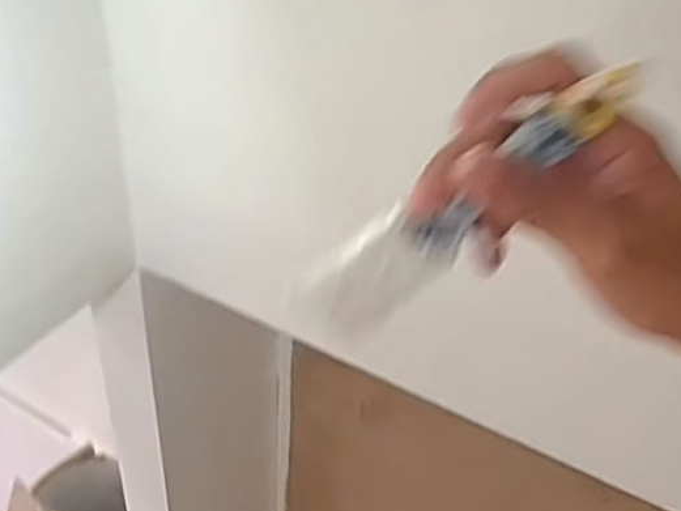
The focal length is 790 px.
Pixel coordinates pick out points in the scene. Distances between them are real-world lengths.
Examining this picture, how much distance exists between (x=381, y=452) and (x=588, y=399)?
800 mm

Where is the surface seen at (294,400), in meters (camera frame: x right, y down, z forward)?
(-0.087, 0.275, 1.488)

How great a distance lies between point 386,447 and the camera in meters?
1.46

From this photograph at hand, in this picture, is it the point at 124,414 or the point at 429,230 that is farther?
the point at 124,414

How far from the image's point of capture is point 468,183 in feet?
1.00

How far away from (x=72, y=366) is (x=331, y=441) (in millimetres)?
918

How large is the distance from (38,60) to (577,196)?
608 mm

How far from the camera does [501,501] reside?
141.7 cm

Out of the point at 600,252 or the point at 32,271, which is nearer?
the point at 600,252

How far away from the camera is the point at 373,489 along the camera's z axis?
1.56 m

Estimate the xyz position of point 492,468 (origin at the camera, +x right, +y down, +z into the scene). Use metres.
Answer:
(0.256, 0.362, 1.363)

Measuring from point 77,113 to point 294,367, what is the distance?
29.59 inches

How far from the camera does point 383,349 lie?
0.82 metres

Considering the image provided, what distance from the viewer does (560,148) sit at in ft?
1.00

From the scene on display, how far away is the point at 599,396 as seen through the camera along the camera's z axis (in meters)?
0.72

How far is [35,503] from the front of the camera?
5.486ft

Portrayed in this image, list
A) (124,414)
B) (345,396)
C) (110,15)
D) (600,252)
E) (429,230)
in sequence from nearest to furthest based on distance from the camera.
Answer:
(600,252), (429,230), (110,15), (124,414), (345,396)

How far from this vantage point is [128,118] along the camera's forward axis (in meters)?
0.84

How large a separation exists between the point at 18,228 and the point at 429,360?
465 millimetres

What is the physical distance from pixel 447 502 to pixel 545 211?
1.28 meters

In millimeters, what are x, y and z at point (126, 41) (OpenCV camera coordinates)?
(-218, -218, 783)

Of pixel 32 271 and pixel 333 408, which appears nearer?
pixel 32 271

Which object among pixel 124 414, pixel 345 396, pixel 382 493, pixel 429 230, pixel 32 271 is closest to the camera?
pixel 429 230
